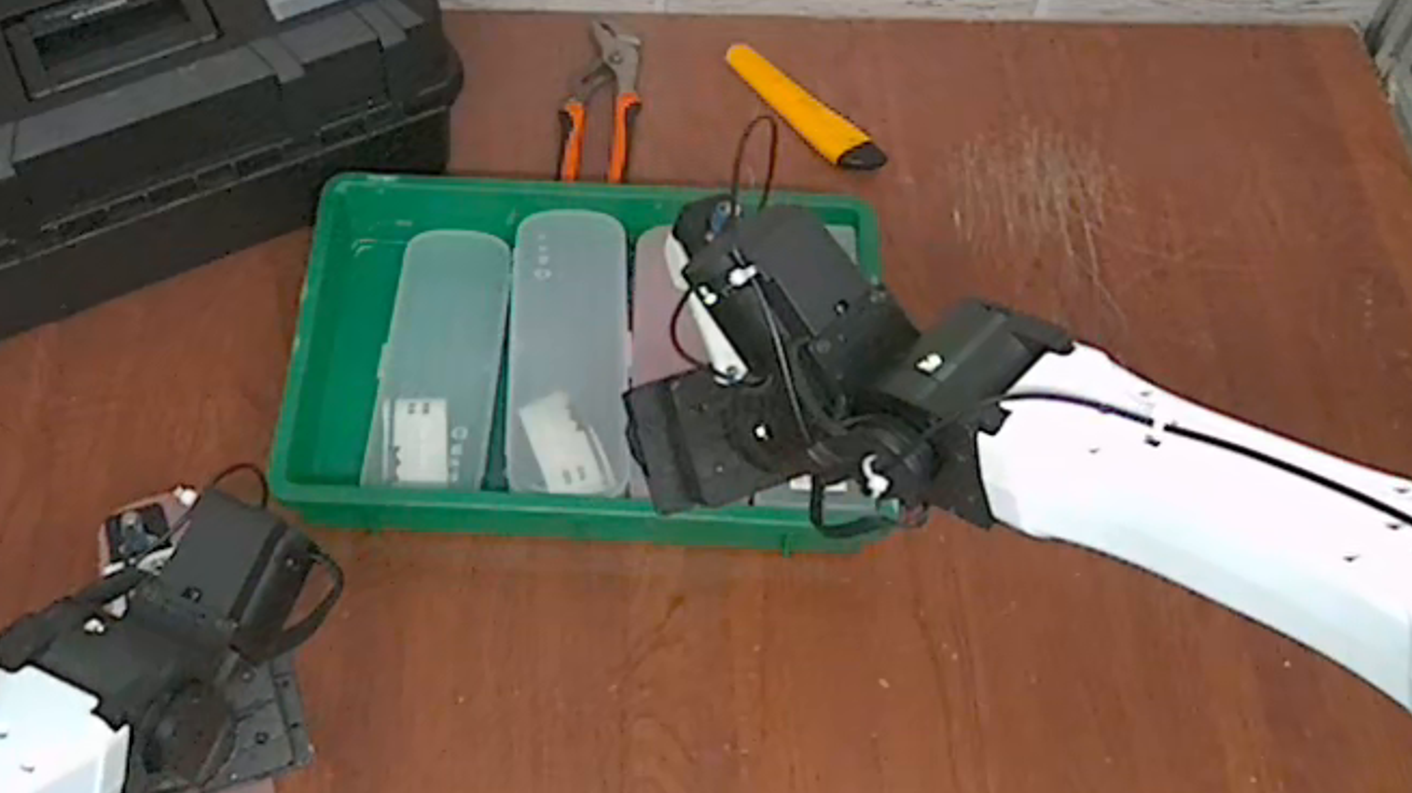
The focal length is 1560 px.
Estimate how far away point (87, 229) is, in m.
0.977
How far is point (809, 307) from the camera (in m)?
0.662
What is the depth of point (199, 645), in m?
0.677
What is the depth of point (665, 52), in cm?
121.8
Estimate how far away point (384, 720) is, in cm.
89.3
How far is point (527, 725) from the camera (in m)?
0.889
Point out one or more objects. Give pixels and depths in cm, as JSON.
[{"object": "clear frosted pencil case", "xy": [430, 425], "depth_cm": 98.0}, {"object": "orange handled pliers", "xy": [621, 52], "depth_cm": 120.5}]
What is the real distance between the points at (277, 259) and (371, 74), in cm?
16.7
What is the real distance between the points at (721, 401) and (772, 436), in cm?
5.5
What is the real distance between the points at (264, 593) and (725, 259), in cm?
26.0
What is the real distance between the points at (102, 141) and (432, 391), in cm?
26.2
